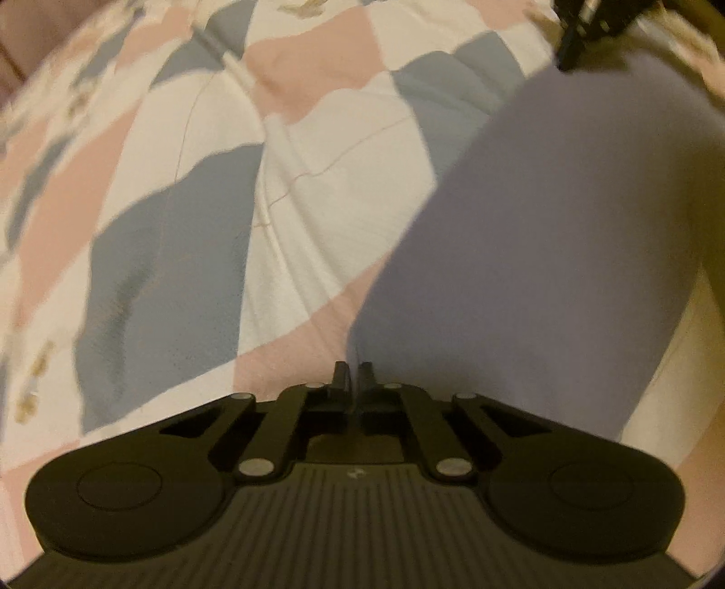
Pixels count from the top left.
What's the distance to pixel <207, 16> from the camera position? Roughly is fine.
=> 11 inches from the camera.
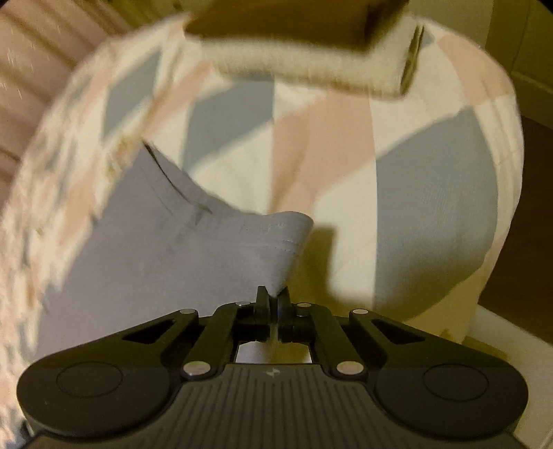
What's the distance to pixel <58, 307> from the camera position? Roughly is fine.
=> 12 inches from the camera.
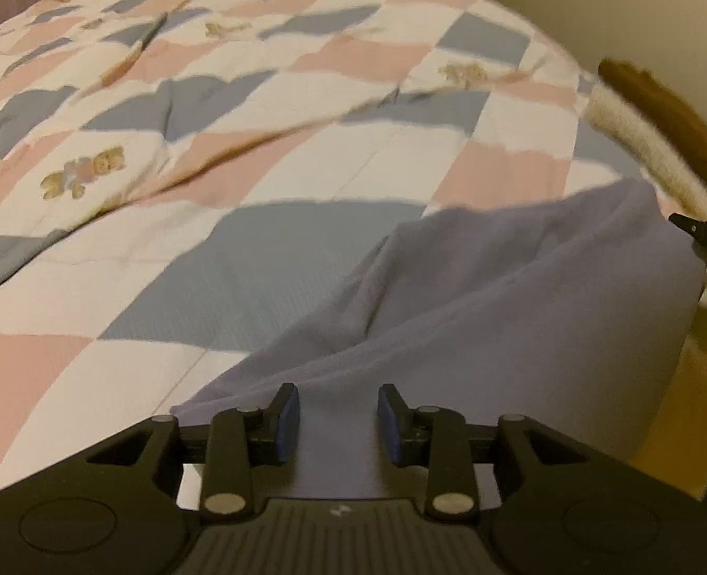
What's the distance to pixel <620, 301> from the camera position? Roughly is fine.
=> 9 inches from the camera.
